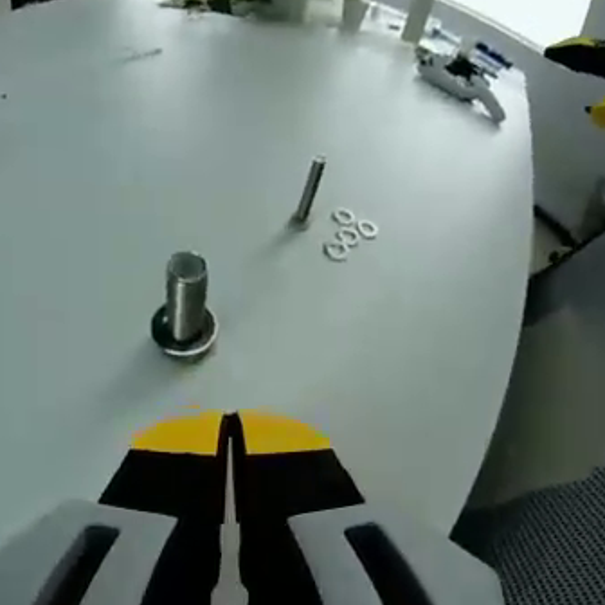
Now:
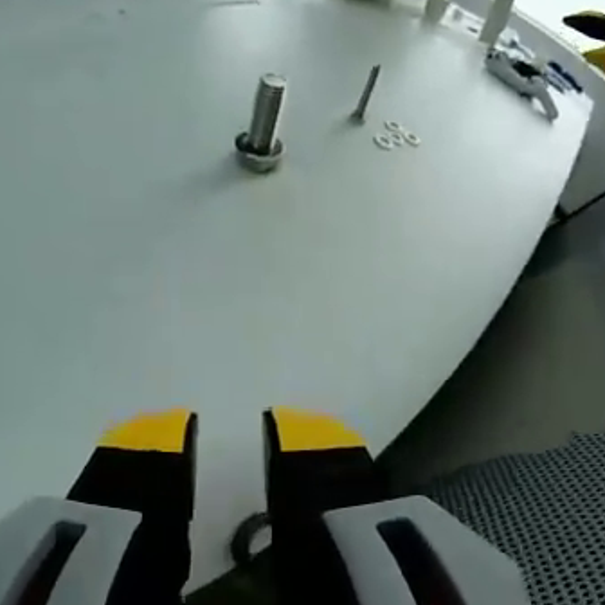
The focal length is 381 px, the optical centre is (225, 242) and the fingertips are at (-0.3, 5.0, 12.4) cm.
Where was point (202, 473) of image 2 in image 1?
out of view
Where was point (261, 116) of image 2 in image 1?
[179, 305]
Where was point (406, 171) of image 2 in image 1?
[366, 283]
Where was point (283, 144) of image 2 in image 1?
[213, 318]
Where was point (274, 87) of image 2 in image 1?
[193, 281]
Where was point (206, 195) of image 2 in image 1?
[131, 407]
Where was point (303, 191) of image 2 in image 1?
[248, 365]
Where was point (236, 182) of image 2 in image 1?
[163, 383]
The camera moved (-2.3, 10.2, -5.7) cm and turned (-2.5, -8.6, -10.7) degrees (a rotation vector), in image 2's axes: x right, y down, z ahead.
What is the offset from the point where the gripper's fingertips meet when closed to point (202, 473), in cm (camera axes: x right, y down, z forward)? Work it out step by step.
Match in image 1: out of view, so can't triangulate
Estimated depth ≈ 14.3 cm
Right of the camera ≈ -1.0 cm
Down from the camera ≈ 10.0 cm
Offset = (right, down, depth) − fingertips = (-1.0, 10.0, 14.3) − (-0.3, 5.0, 12.4) = (-0.7, 5.0, 1.9) cm
Would closing now pinch that exact spot? no
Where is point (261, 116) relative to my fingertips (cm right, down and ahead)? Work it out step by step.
Match in image 1: (179, 305)
Lens distortion: small
Corrected for the turn = (179, 305) rotated by (2.5, 8.6, 10.7) degrees = (227, 283)
Shift in y = 283 − 116 = 167 px
Pixels from centre = 283 − 242 = 41 px
Depth = (focal length × move down − pixels from centre × move ahead) ÷ shift = (381 × 10.2 − 41 × (-5.7)) ÷ 167 = (3886.2 − (-233.7)) ÷ 167 = 4119.9 ÷ 167 = 24.7 cm
Right of the camera ≈ 2.4 cm
Down from the camera ≈ -8.5 cm
Offset = (right, down, depth) − fingertips = (2.4, -8.5, 24.7) − (-0.3, 5.0, 12.4) = (2.7, -13.5, 12.3) cm
Would closing now pinch that exact spot? no
